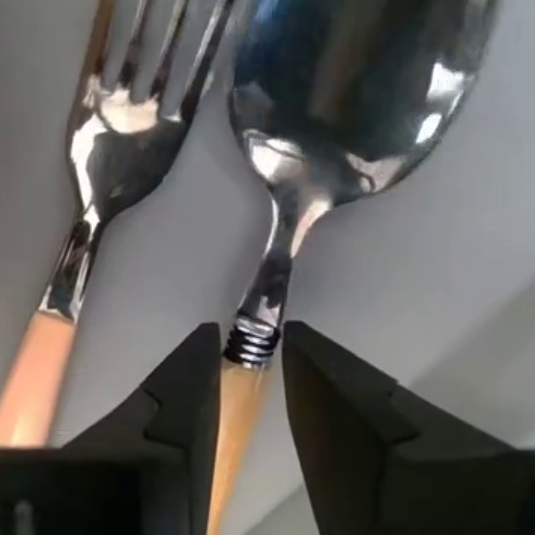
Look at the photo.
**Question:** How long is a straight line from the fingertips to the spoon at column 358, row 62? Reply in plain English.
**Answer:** The spoon at column 358, row 62 is located 2.4 inches from the end effector's fingertips.

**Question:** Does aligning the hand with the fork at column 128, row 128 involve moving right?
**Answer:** No

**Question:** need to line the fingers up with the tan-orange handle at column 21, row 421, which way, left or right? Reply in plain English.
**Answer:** Relative to the end effector, the tan-orange handle at column 21, row 421 falls on the left.

